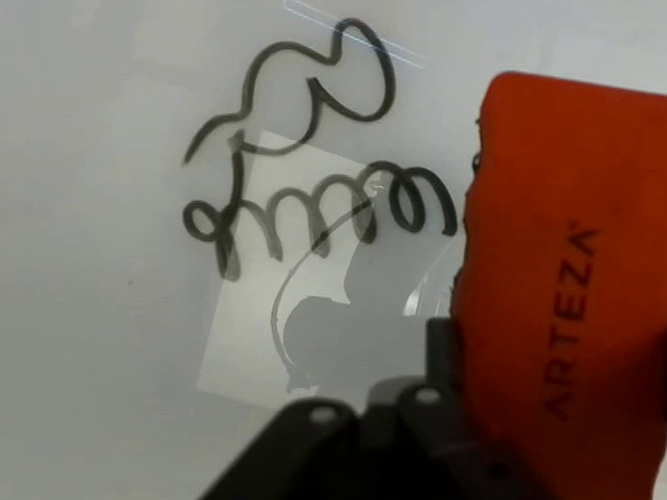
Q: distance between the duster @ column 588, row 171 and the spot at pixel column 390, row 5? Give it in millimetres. 179 millimetres
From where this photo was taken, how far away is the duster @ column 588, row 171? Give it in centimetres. 14.4 centimetres
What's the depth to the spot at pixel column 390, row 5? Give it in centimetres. 29.7 centimetres
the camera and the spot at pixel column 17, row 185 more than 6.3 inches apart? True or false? true
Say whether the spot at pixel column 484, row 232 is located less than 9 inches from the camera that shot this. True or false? true
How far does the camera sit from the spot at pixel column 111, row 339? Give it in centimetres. 31.3 centimetres
